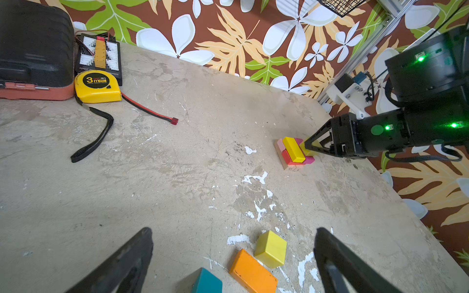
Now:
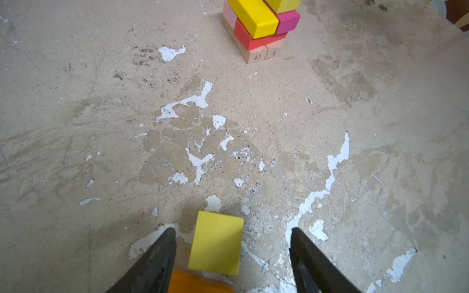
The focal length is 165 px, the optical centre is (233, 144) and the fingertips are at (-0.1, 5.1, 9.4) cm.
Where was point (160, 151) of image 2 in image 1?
[242, 197]
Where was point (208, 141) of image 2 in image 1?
[264, 201]
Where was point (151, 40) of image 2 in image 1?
[242, 140]
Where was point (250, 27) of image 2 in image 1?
[292, 156]
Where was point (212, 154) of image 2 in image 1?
[265, 209]
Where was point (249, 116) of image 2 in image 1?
[284, 197]
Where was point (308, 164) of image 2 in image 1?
[311, 235]
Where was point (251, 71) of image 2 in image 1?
[286, 174]
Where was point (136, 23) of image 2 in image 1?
[235, 130]
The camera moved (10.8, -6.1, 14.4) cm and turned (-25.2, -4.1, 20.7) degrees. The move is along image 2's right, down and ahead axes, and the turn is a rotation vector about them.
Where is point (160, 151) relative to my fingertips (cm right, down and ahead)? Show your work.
Match in image 1: (242, 197)
Lens distortion: small
Without the rotation = (242, 197) rotated by (25.2, 4.1, -20.7) degrees = (258, 116)
Parallax in x = 258 − 160 = 98 px
Pixels from centre = 258 − 233 = 25 px
Depth = (focal length × move right − pixels from centre × move ahead) ÷ parallax = (165 × 10.8 − 25 × 14.4) ÷ 98 = (1782 − 360) ÷ 98 = 1422 ÷ 98 = 14.5 cm
Right of the camera = (x − centre x) × depth ÷ focal length = (160 − 233) × 14.5 ÷ 165 = -6.4 cm
Down from the camera = (y − centre y) × depth ÷ focal length = (151 − 144) × 14.5 ÷ 165 = 0.6 cm
Offset = (right, down, depth) − fingertips = (-6.4, 0.6, 14.5) − (-0.1, 5.1, 9.4) = (-6.3, -4.5, 5.1) cm
Between the fingers? no
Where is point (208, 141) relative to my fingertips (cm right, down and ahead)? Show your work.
Match in image 1: (264, 201)
Lens distortion: small
Without the rotation = (264, 201) rotated by (25.2, 4.1, -20.7) degrees = (280, 112)
Parallax in x = 280 − 208 = 72 px
Pixels from centre = 280 − 233 = 47 px
Depth = (focal length × move right − pixels from centre × move ahead) ÷ parallax = (165 × 10.8 − 47 × 14.4) ÷ 72 = (1782 − 676.8) ÷ 72 = 1105.2 ÷ 72 = 15.4 cm
Right of the camera = (x − centre x) × depth ÷ focal length = (208 − 233) × 15.4 ÷ 165 = -2.3 cm
Down from the camera = (y − centre y) × depth ÷ focal length = (141 − 144) × 15.4 ÷ 165 = -0.3 cm
Offset = (right, down, depth) − fingertips = (-2.3, -0.3, 15.4) − (-0.1, 5.1, 9.4) = (-2.2, -5.4, 6.0) cm
Between the fingers? no
